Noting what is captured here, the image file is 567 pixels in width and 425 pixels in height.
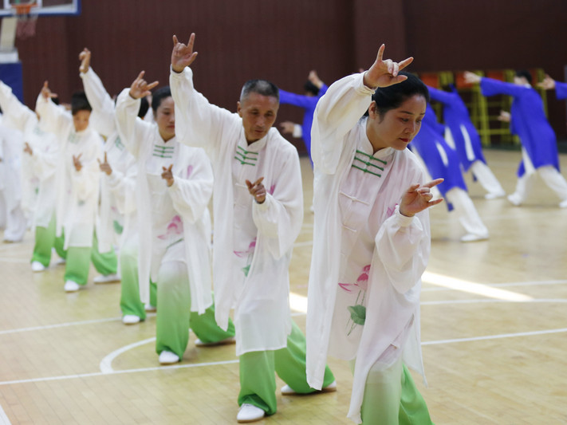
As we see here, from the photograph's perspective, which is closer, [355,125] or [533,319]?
[355,125]

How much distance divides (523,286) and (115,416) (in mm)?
6288

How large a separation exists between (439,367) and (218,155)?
213 centimetres

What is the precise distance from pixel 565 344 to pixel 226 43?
111 ft

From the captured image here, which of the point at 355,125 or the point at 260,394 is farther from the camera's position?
the point at 260,394

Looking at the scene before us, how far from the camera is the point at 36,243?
18.7 m

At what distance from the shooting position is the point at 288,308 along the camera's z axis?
916 cm

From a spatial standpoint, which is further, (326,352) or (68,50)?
(68,50)

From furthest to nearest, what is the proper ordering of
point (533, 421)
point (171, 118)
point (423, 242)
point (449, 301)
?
point (449, 301)
point (171, 118)
point (533, 421)
point (423, 242)

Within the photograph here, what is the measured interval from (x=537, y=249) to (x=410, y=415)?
34.3 feet

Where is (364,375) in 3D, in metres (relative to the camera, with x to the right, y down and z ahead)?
(0.33, 0.67, 6.56)

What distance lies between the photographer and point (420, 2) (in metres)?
46.5

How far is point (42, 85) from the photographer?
1558 inches

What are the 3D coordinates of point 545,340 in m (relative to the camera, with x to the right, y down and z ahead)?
(1.81, 0.89, 11.11)

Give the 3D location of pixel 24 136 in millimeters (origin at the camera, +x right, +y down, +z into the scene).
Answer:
(-3314, -969, 20496)

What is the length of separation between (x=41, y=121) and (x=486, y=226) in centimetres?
705

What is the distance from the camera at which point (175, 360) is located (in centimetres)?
1103

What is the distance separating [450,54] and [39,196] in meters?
29.4

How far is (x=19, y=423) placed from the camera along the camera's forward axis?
29.2ft

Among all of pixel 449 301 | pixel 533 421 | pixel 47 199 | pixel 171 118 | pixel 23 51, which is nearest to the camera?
pixel 533 421

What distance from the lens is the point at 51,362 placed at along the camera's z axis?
11.4 m

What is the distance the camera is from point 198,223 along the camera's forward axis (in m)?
11.3

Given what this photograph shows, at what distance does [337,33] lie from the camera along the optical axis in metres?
45.9
